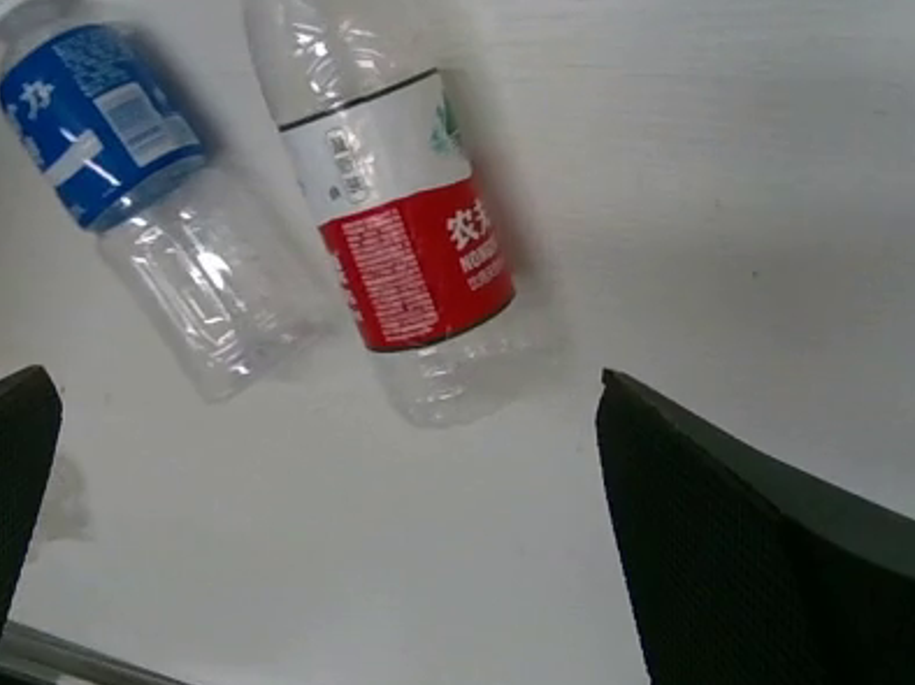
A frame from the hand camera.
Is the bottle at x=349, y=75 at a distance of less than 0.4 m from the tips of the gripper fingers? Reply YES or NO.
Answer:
YES
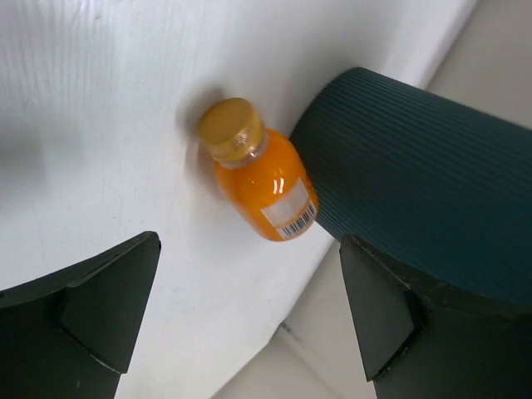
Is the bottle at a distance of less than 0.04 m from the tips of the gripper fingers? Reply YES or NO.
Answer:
NO
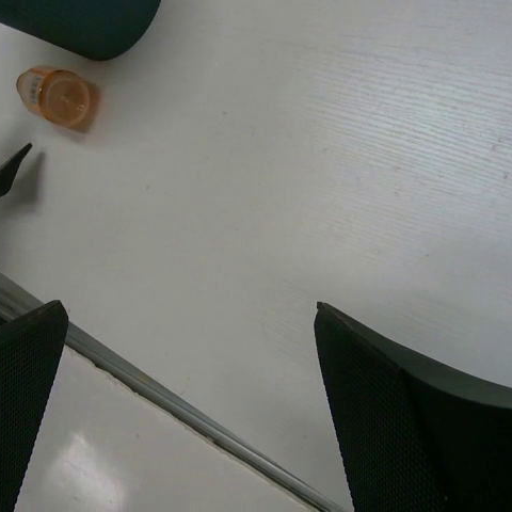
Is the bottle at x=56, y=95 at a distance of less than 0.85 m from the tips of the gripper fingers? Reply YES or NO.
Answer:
YES
